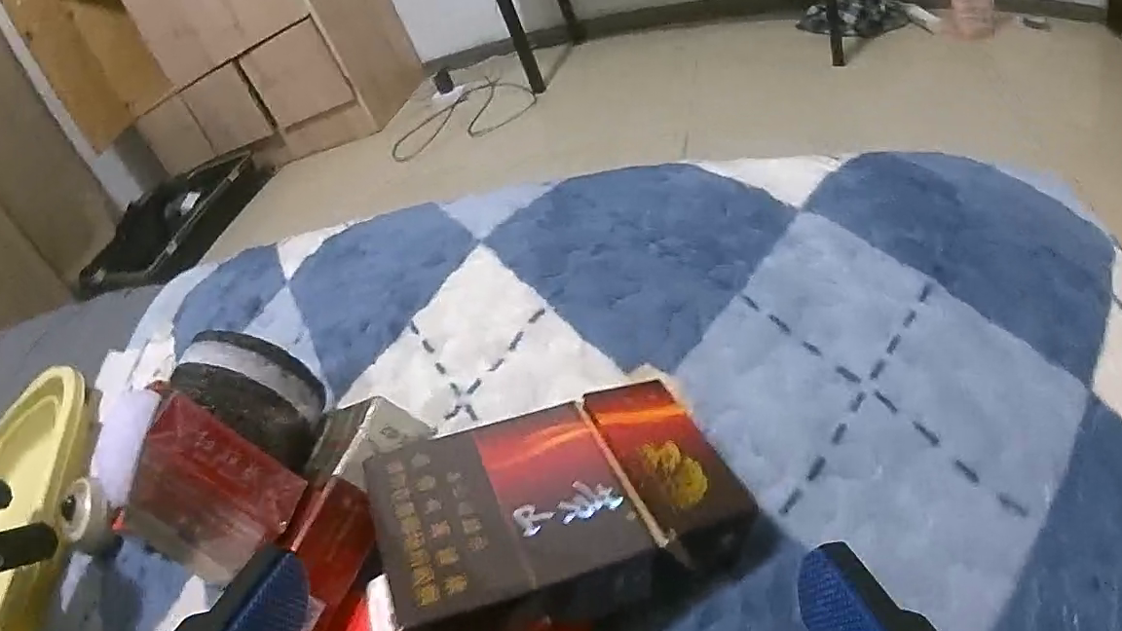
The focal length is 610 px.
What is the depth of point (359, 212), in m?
1.52
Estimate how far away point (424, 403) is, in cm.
25.2
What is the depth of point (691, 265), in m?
0.24
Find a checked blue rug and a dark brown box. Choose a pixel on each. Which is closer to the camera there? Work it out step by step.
Checked blue rug: pixel (931, 366), depth ≈ 17.1 cm
Dark brown box: pixel (508, 525), depth ≈ 14.4 cm
Comparison: 14.4 < 17.1
Answer: dark brown box
